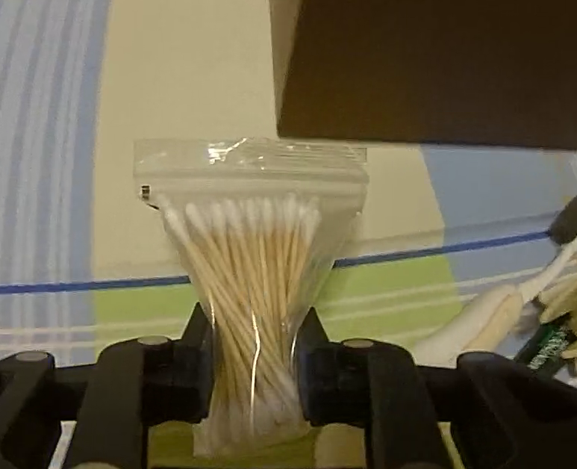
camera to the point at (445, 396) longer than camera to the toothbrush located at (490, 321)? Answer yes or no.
no

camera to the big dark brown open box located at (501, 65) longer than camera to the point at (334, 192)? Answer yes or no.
yes

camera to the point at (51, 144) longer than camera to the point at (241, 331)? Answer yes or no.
yes

